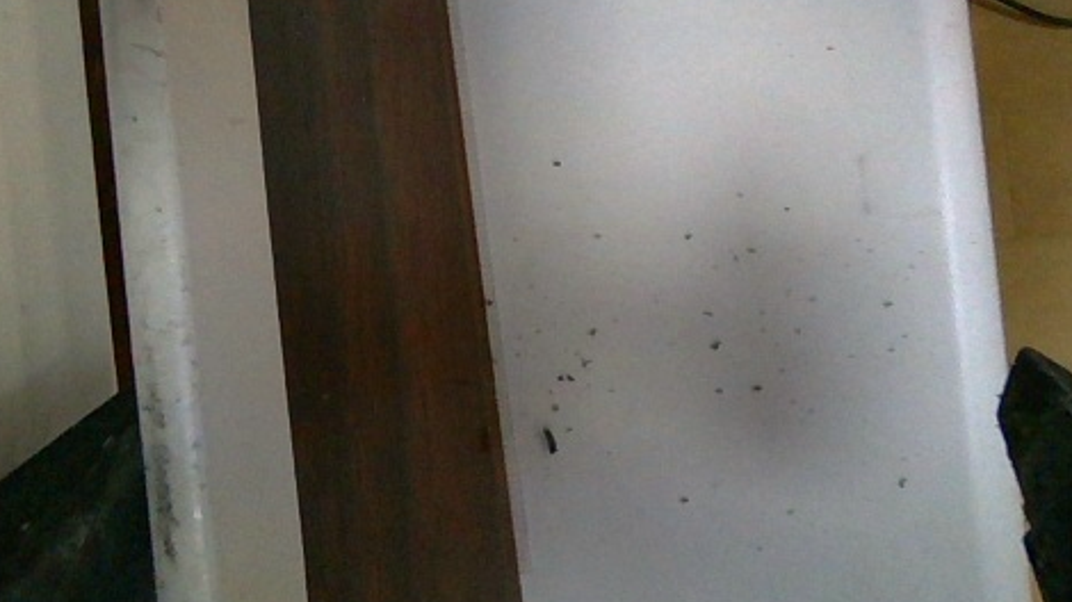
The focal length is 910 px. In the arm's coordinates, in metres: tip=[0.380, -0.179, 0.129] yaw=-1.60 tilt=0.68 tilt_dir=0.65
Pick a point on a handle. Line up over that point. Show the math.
Handle: pixel (201, 215)
Where the gripper would land: (811, 276)
Gap right in the picture ≈ -0.029 m
Gap up in the picture ≈ 0.016 m
Picture right, in the arm's axes = (cos(yaw), sin(yaw)) = (cos(-1.60), sin(-1.60)) = (-0.029, -1.000)
Picture up, in the arm's axes = (-sin(yaw), cos(yaw)) = (1.000, -0.029)
Move = gap right * picture right + gap up * picture up = -0.029 * (-0.029, -1.000) + 0.016 * (1.000, -0.029) = (0.017, 0.029) m
New position = tip + move = (0.380, -0.179) + (0.017, 0.029) = (0.397, -0.150) m
Length of the move = sqrt(0.017^2 + 0.029^2) = 0.034 m
Lined up already (within 0.02 m)? 0.034 >= 0.02, so no
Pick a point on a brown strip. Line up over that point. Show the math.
Brown strip: pixel (352, 215)
Where the gripper would land: (811, 276)
Gap right in the picture ≈ -0.082 m
Gap up in the picture ≈ 0.014 m
Picture right, in the arm's axes = (cos(yaw), sin(yaw)) = (cos(-1.60), sin(-1.60)) = (-0.029, -1.000)
Picture up, in the arm's axes = (-sin(yaw), cos(yaw)) = (1.000, -0.029)
Move = gap right * picture right + gap up * picture up = -0.082 * (-0.029, -1.000) + 0.014 * (1.000, -0.029) = (0.016, 0.082) m
New position = tip + move = (0.380, -0.179) + (0.016, 0.082) = (0.396, -0.097) m
Length of the move = sqrt(0.016^2 + 0.082^2) = 0.084 m
Lined up already (within 0.02 m)? 0.084 >= 0.02, so no
